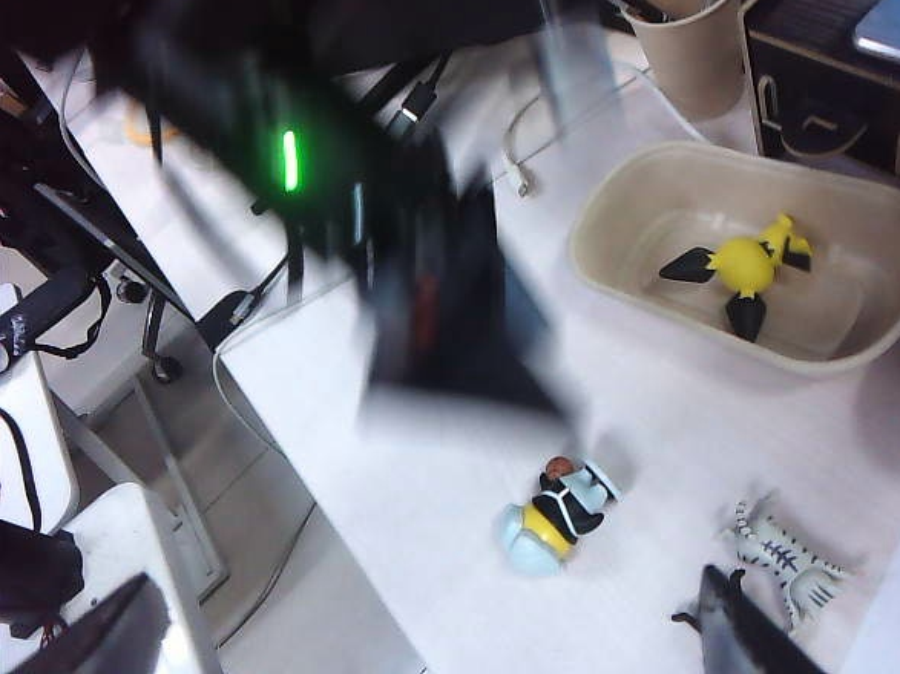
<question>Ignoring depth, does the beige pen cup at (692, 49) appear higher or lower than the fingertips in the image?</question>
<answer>higher</answer>
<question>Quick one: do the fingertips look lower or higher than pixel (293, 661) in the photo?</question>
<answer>higher</answer>
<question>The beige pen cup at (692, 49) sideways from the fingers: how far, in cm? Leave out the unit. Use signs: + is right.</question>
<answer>12.1</answer>
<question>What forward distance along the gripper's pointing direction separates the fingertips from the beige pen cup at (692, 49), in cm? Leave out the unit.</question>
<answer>39.3</answer>
